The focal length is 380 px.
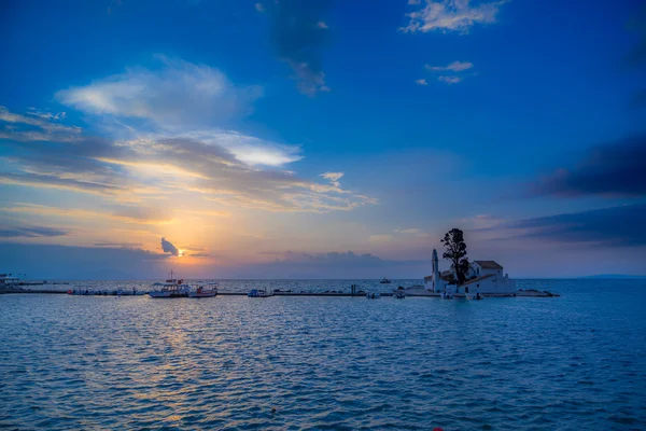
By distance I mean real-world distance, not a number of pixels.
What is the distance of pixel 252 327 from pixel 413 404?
1526 inches

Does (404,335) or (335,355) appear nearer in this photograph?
(335,355)

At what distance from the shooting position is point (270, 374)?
27.8 m

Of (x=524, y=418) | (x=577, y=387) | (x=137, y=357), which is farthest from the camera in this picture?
(x=137, y=357)

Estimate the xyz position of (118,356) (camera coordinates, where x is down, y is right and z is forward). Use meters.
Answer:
(12.54, -18.21, 34.22)

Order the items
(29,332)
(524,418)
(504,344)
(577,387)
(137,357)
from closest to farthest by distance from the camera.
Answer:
(524,418), (577,387), (137,357), (504,344), (29,332)

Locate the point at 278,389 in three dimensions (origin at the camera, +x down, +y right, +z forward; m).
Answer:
(10.83, -2.78, 23.89)

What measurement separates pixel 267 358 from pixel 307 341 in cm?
991

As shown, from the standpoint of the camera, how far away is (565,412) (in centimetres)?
2023

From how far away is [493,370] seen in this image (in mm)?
29156

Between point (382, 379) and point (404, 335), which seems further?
point (404, 335)

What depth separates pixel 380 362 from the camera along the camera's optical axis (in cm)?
3150

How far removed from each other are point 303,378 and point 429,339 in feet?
70.0

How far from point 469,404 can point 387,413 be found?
4997mm

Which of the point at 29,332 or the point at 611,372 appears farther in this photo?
the point at 29,332

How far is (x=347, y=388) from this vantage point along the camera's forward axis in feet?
79.0

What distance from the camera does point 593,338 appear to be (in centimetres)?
4462

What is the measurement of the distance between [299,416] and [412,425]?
555 centimetres

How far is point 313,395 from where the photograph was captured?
22672 mm

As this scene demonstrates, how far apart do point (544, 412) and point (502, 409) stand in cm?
214

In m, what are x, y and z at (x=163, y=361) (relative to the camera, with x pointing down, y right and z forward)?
(12.29, -13.47, 32.31)

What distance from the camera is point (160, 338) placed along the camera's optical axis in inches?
1759

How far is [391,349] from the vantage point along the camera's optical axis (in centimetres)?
3716
